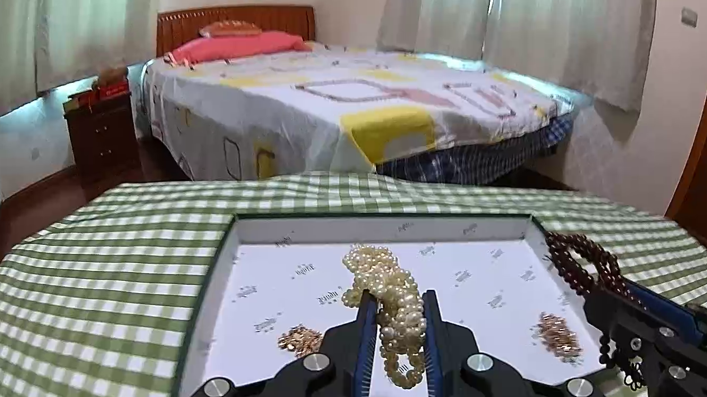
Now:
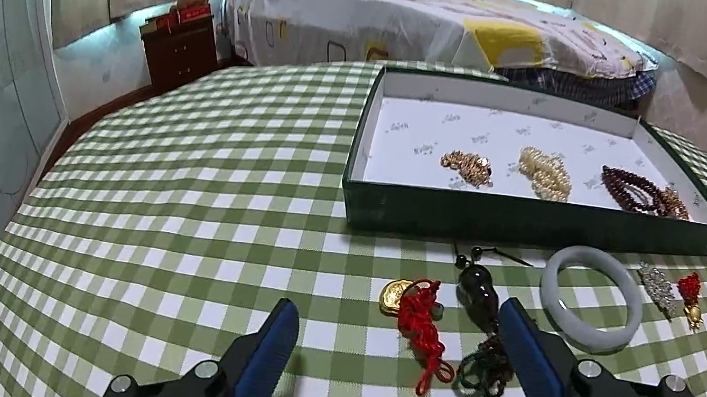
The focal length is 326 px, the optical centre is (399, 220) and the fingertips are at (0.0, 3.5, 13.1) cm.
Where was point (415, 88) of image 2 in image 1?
[271, 233]
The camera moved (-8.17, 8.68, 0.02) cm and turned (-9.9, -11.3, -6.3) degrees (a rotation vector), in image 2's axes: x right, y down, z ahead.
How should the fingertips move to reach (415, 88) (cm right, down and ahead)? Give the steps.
Same point in image 1: (271, 233)
Lens distortion: too large to triangulate
Depth by eye ≈ 32.6 cm
Right of the camera ≈ 1.7 cm
Down from the camera ≈ -14.0 cm
From the fingertips = (right, down, depth) - fingertips = (1.7, -14.0, 32.6) - (0.0, 3.5, 13.1) = (1.7, -17.5, 19.5) cm
Would the fingertips close on that exact spot? no
